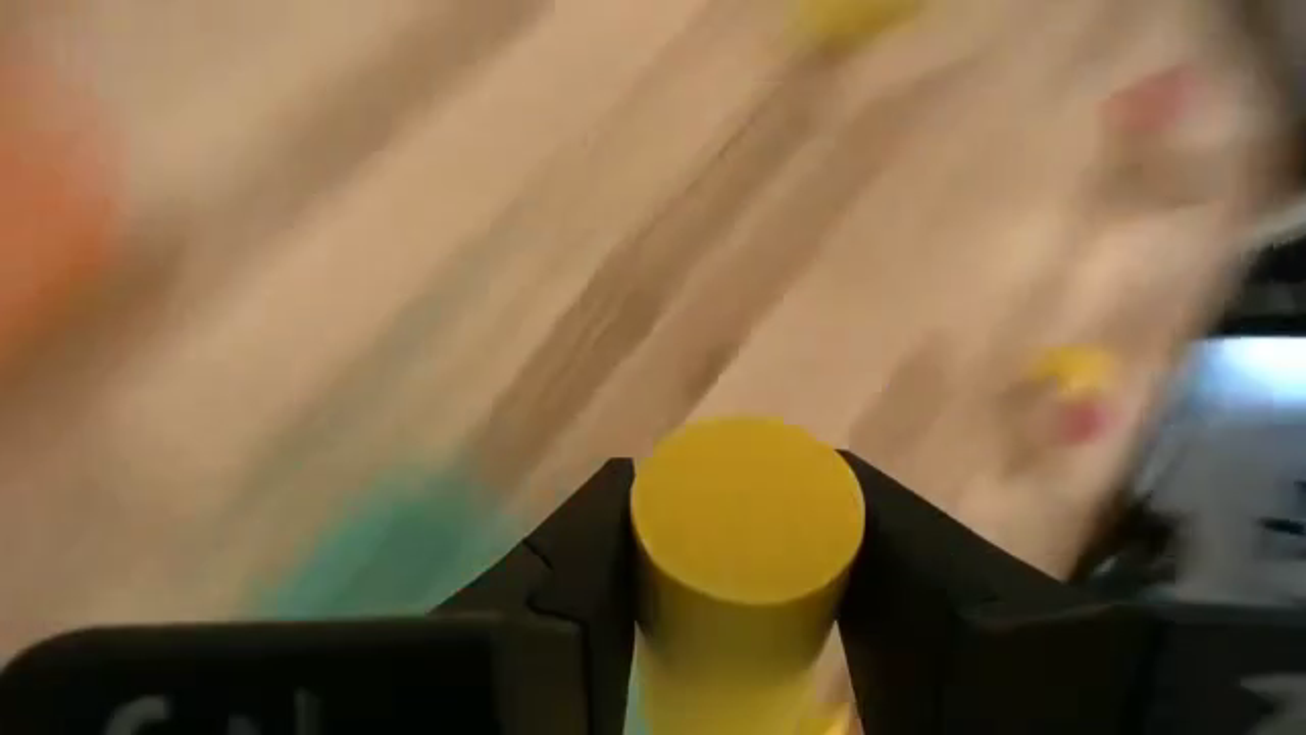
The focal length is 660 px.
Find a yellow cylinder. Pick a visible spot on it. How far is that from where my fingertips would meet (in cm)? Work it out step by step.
Where the fingertips would meet: at (720, 490), depth ~ 11.0 cm
Yellow cylinder: at (745, 493), depth ~ 8.4 cm
Forward = object depth - fingertip depth = 8.4 - 11.0 = -2.6 cm
Right of the fingertips ~ 0.1 cm
Down from the fingertips ~ -0.4 cm
Total distance = sqrt(forward**2 + right**2 + down**2) = sqrt((-2.6)**2 + 0.1**2 + (-0.4)**2) = 2.6 cm
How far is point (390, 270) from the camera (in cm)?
25.4
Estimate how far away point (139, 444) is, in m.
0.223
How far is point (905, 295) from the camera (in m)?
0.378
